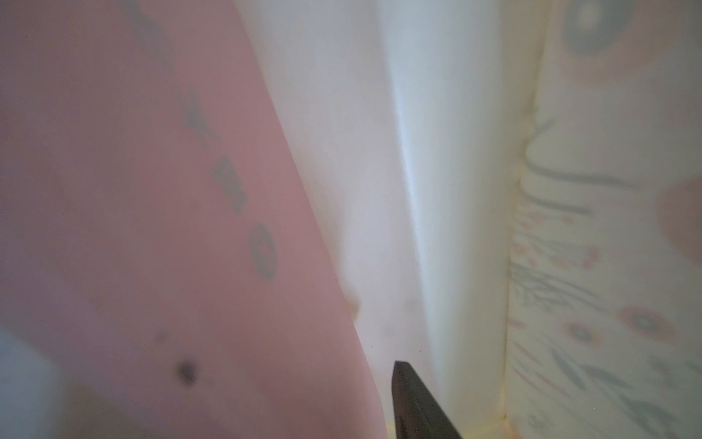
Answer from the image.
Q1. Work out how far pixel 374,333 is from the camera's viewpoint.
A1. Somewhere near 14.2 centimeters.

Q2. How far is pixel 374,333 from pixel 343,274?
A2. About 3.9 centimeters apart.

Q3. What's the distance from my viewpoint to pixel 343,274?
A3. Maybe 13.2 centimeters.

